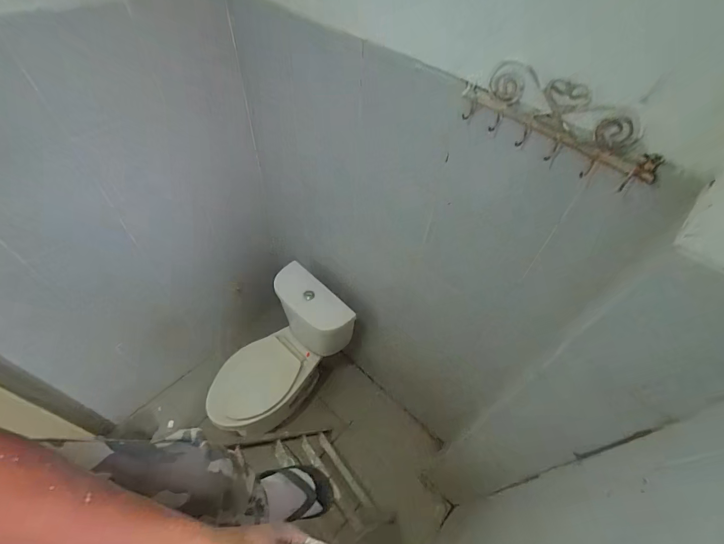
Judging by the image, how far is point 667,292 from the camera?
0.504 meters

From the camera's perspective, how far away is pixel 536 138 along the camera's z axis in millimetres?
688

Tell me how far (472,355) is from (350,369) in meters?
0.755

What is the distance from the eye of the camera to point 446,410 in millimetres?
1806

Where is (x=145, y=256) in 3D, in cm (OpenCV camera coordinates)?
(-72.0, -5.0, 117.2)

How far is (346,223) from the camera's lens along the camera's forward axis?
4.332 feet

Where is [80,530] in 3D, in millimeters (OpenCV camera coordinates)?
(-239, 219, 300)

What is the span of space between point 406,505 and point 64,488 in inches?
72.36

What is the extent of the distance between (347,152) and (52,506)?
99.3cm

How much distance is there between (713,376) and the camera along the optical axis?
515 mm

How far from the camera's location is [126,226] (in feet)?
3.585

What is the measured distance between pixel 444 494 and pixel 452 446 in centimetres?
22.1

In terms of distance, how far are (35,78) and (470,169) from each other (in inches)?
41.13

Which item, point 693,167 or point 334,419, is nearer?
point 693,167

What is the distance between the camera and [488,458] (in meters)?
1.657

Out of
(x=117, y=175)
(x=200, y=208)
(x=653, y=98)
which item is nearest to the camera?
(x=653, y=98)

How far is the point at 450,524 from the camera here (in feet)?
5.338

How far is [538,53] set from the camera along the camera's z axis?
0.656 metres

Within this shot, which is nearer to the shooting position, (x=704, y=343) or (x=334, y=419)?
(x=704, y=343)

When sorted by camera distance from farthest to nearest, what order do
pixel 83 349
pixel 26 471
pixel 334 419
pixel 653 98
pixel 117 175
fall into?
pixel 334 419, pixel 83 349, pixel 117 175, pixel 653 98, pixel 26 471

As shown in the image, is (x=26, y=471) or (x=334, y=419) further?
(x=334, y=419)

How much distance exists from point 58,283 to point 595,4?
1.573 m

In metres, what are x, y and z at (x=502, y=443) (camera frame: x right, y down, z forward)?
(0.651, 0.791, 1.630)
